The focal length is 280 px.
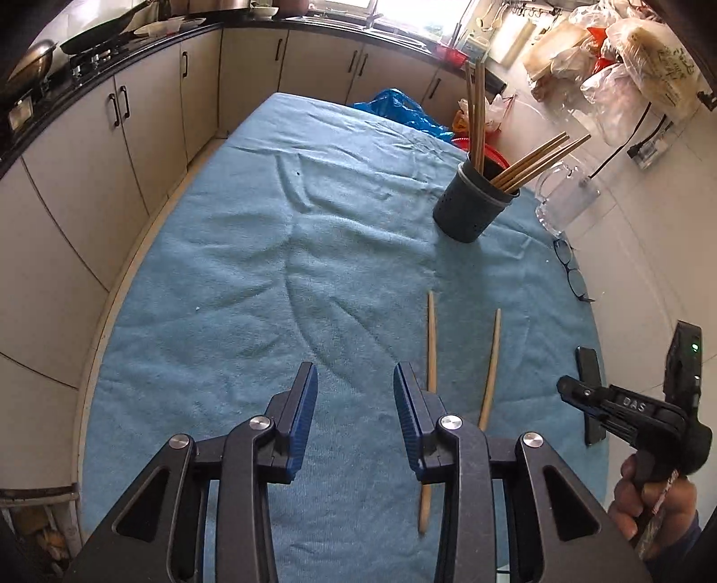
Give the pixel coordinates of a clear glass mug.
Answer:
(567, 199)

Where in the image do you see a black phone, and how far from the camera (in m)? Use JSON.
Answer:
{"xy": [589, 364], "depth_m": 0.324}

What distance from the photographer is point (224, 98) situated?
3.637 ft

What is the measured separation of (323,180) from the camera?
12.79 inches

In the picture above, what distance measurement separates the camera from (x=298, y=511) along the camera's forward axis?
15.9 centimetres

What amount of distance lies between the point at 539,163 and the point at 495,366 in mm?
252

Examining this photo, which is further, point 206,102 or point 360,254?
point 206,102

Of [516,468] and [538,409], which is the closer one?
[516,468]

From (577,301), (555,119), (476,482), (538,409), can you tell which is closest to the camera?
(476,482)

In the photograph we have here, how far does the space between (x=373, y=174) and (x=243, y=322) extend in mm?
269

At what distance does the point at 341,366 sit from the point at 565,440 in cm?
32.4

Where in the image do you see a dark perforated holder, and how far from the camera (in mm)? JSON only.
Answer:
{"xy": [472, 204], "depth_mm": 296}

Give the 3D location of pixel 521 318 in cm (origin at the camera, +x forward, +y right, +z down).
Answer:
(32.3, 22.1, 2.6)

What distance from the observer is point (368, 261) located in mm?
285

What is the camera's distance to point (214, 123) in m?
1.22

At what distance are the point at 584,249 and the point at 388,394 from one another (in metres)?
0.71

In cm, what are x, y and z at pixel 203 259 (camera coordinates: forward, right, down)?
(22.9, -14.4, -3.7)

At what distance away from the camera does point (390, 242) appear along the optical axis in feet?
0.99

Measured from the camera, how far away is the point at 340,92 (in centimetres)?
110.5

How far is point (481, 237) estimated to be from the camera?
37.0 centimetres
